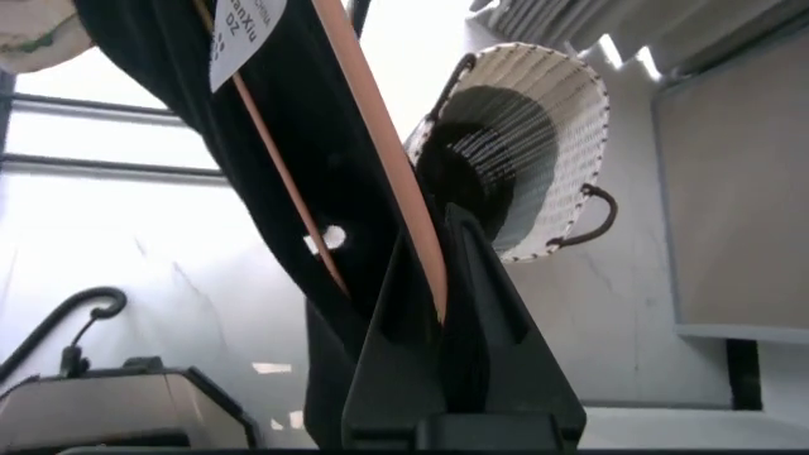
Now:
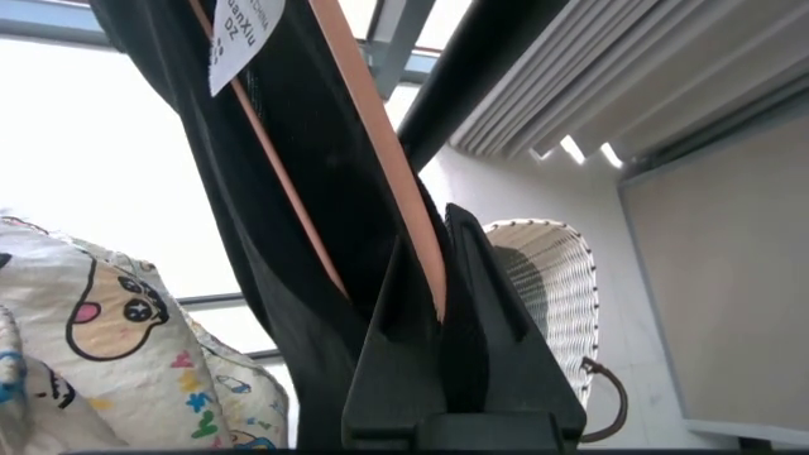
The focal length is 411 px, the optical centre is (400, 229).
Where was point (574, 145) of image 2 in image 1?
[612, 46]
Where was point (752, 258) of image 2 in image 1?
[776, 162]
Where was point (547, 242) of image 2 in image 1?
[567, 89]
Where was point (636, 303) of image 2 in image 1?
[649, 213]
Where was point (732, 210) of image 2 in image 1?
[765, 115]
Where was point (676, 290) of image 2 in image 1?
[692, 200]
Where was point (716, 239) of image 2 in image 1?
[742, 146]
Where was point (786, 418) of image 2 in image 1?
[777, 317]
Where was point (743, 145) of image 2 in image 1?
[791, 46]
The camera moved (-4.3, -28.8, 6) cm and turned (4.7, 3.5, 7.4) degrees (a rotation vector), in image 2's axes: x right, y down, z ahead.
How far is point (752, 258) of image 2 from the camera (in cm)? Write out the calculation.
In image 1: (776, 162)
Lens distortion: too large to triangulate
Depth by eye ≈ 108.2 cm
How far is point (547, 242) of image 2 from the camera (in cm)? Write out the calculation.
In image 1: (567, 89)
Lens distortion: small
Corrected for the turn = (567, 89) rotated by (-4.7, -3.5, -7.4) degrees = (518, 110)
Disparity in y = 110 - 242 = -132 px
Pixels from centre = 110 - 229 = -119 px
Depth = (focal length × move down - pixels from centre × move ahead) / disparity = (411 × (-28.8) - (-119) × 6) / (-132) = (-11836.8 - (-714)) / (-132) = -11122.8 / (-132) = 84.3 cm
